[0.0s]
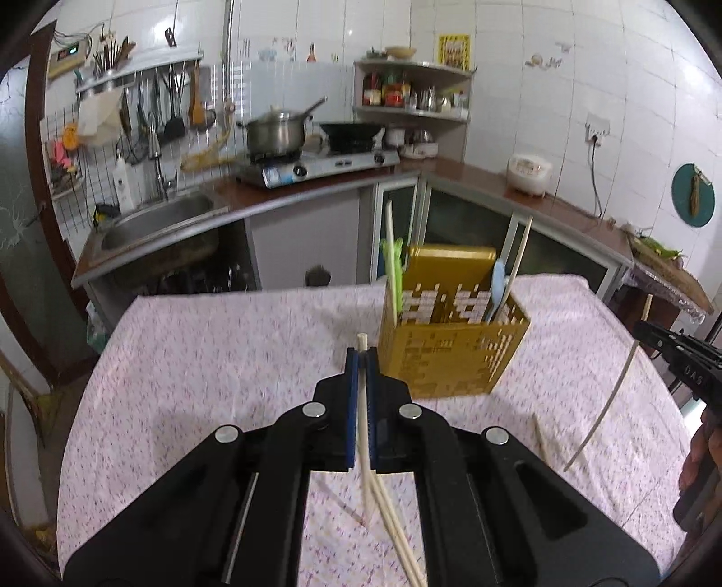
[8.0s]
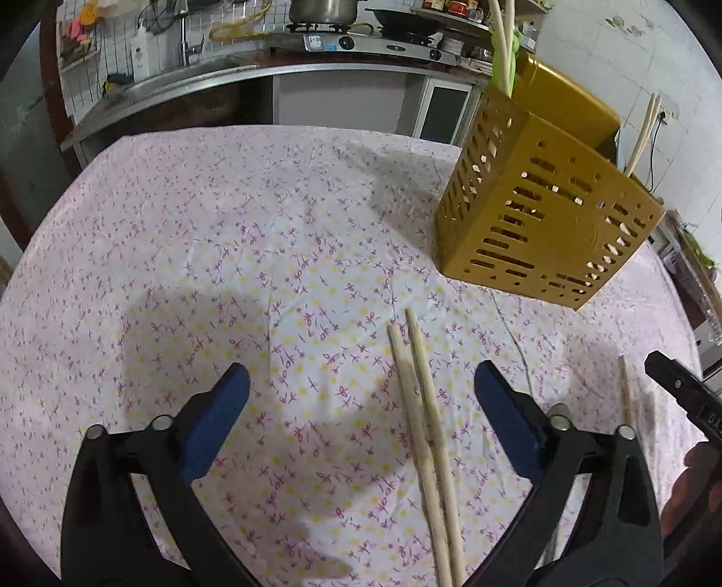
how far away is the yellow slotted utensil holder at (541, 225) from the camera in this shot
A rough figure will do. 15cm.
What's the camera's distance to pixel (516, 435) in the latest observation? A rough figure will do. Around 7cm.
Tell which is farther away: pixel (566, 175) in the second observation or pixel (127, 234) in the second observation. The farther one is pixel (127, 234) in the second observation.
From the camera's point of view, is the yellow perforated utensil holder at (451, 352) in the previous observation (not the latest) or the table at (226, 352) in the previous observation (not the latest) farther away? The table, it's more distant.
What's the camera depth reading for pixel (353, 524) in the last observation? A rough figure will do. Somewhere near 10cm.
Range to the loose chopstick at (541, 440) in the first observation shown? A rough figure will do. Somewhere near 26cm.
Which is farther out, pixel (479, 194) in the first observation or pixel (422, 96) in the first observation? pixel (422, 96) in the first observation
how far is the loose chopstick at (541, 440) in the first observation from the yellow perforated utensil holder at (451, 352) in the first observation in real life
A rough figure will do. roughly 19cm
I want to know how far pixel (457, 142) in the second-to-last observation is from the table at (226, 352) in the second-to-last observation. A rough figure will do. They're about 187cm apart.
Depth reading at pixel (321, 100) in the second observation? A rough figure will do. Somewhere near 76cm.
